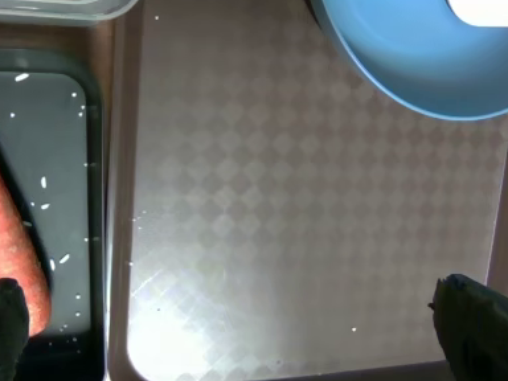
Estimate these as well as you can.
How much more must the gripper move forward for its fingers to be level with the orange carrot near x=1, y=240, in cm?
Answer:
10.2 centimeters
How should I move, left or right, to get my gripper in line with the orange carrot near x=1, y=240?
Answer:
left
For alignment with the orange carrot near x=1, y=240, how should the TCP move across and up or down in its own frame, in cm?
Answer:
11.3 centimeters left and 6.5 centimeters down
